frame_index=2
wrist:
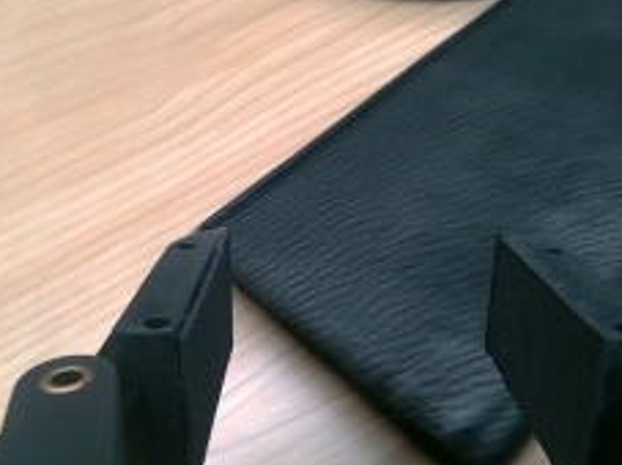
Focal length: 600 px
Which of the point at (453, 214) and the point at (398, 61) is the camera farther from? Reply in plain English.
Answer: The point at (398, 61), I'd say.
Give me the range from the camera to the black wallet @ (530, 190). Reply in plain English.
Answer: The camera is 16.0 centimeters from the black wallet @ (530, 190).
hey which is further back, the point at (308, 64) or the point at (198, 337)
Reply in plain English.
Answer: The point at (308, 64) is deeper.
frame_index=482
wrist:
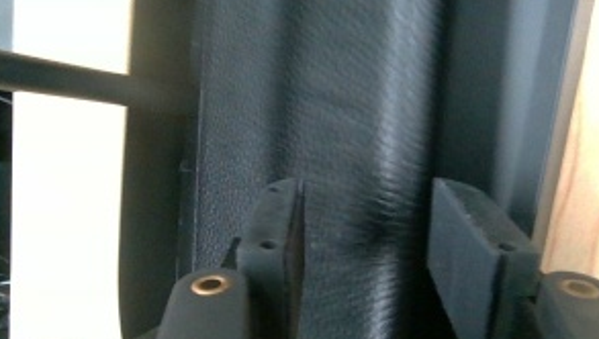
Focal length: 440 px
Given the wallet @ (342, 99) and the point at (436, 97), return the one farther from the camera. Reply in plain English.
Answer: The wallet @ (342, 99) is farther.
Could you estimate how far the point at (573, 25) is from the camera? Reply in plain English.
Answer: 9.0 centimeters or so.
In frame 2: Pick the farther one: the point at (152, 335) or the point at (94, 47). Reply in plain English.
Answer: Looks like the point at (94, 47).
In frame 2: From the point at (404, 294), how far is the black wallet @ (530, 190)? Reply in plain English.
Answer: approx 4.7 centimeters
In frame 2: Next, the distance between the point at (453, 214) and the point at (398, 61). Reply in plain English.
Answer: My estimate is 9.0 centimeters.
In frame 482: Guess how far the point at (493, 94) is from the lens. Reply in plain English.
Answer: Approximately 9.6 centimeters.
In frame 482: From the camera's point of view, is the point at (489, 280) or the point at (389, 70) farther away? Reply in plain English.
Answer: The point at (389, 70) is further away.
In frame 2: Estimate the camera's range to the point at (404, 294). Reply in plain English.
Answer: About 14.4 centimeters from the camera.
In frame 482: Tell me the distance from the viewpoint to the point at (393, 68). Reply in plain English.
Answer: Roughly 11.1 centimeters.
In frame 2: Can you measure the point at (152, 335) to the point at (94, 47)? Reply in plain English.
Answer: Roughly 21.7 centimeters.
